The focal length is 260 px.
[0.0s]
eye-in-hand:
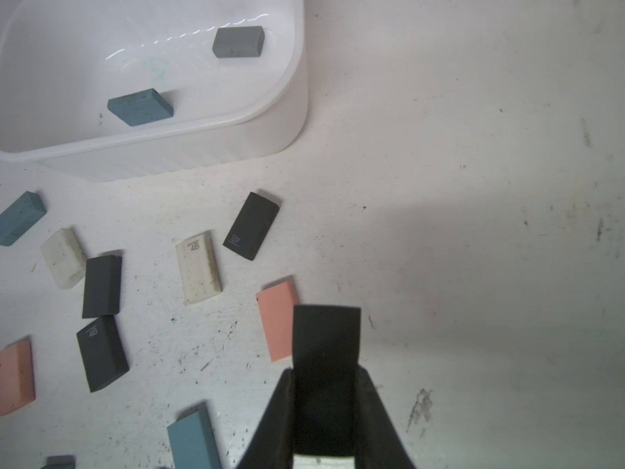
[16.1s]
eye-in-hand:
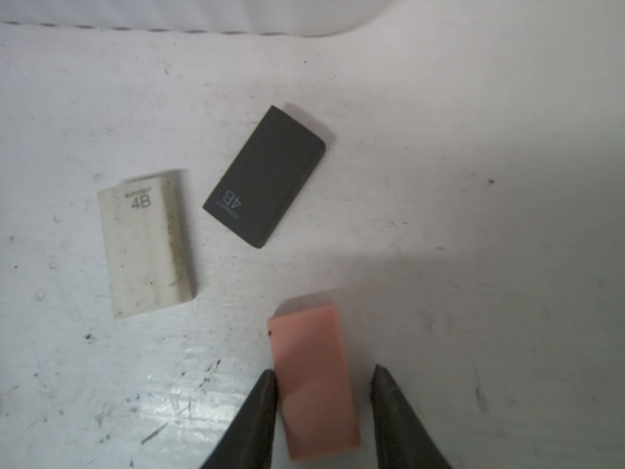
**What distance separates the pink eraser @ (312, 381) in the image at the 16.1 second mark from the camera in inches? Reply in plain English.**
Roughly 4 inches.

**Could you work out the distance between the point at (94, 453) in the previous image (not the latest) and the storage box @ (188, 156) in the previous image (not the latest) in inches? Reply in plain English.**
Straight line: 8 inches.

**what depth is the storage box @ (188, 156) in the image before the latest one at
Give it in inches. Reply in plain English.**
8 inches from the camera.

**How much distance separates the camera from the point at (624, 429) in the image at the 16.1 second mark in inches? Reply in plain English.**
Looks like 4 inches.

